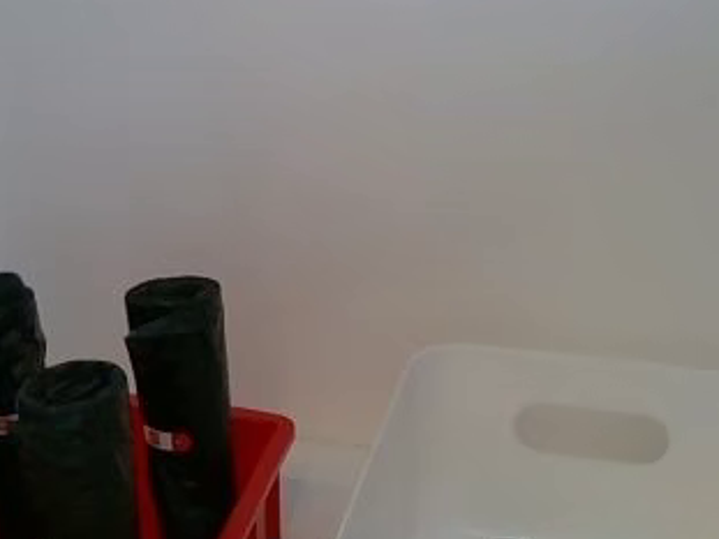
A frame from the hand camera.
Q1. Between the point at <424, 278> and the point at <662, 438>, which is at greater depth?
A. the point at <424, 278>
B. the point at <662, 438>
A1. A.

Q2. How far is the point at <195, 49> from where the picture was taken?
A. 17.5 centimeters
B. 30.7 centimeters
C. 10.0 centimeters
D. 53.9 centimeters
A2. D.

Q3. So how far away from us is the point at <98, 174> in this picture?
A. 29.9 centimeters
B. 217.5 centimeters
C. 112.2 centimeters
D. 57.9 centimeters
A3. D.

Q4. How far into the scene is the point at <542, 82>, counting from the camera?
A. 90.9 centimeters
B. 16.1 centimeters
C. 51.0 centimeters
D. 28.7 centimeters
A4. C.

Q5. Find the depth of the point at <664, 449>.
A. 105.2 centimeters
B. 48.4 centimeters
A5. B.

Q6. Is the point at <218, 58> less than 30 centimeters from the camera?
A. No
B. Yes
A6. A.

